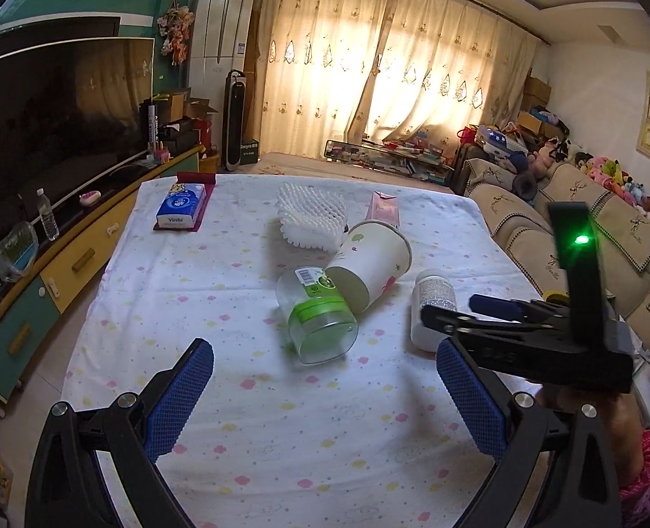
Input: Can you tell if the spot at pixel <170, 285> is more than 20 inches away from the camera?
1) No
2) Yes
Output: 1)
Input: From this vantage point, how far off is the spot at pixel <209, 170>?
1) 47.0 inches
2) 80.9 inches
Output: 2)
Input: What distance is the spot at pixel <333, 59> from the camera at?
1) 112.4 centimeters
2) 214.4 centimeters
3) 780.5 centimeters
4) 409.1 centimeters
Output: 2)
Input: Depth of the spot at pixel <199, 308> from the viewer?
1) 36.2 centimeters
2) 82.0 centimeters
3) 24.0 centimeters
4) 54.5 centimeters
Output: 3)
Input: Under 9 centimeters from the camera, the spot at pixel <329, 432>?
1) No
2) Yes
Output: 1)
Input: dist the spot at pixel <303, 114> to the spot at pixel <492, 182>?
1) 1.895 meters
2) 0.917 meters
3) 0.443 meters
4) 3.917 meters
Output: 1)
